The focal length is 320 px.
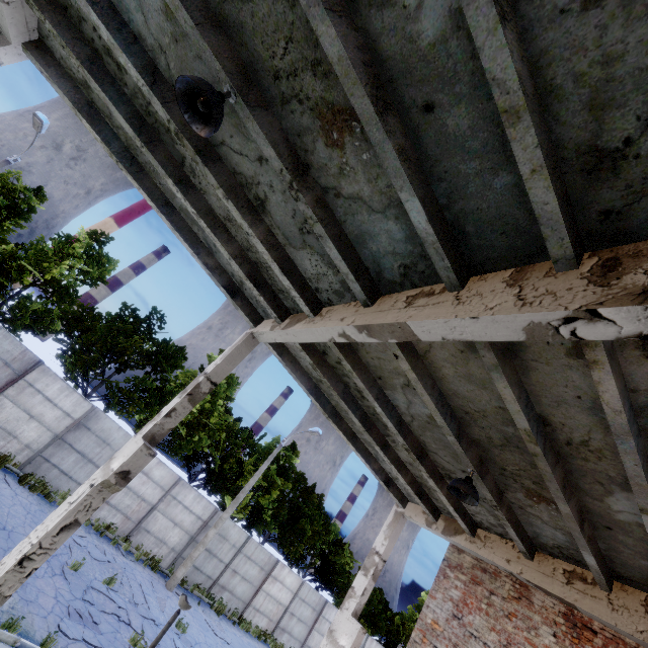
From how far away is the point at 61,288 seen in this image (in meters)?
18.3

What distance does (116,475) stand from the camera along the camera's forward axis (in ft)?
16.5

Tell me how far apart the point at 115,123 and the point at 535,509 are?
33.1 ft

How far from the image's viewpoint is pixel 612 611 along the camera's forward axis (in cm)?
579

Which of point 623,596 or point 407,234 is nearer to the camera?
point 407,234

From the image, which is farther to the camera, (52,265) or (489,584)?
(52,265)

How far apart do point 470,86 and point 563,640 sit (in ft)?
31.5

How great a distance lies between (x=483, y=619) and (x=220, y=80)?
1095 cm

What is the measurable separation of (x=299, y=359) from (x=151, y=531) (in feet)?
54.0

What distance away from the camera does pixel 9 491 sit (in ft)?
40.9

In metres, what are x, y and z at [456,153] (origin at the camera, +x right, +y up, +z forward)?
(1.18, 1.52, 2.88)

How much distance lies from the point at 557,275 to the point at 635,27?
5.24 feet

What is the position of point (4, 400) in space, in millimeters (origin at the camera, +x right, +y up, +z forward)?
(-13811, -3305, 14008)

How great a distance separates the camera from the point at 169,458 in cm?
7081

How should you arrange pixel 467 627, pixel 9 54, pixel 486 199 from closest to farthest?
1. pixel 486 199
2. pixel 9 54
3. pixel 467 627

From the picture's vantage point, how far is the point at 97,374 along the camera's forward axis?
688 inches

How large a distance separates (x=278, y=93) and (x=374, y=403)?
5.04 meters

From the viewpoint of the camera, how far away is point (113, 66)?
4.54 meters

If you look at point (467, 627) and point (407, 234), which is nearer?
point (407, 234)

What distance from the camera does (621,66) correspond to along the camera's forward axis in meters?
2.05

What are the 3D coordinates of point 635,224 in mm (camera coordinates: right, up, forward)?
(2421, 776, 2520)

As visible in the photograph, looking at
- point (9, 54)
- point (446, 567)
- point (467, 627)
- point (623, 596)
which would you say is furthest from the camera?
point (446, 567)

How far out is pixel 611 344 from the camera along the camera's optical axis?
124 inches
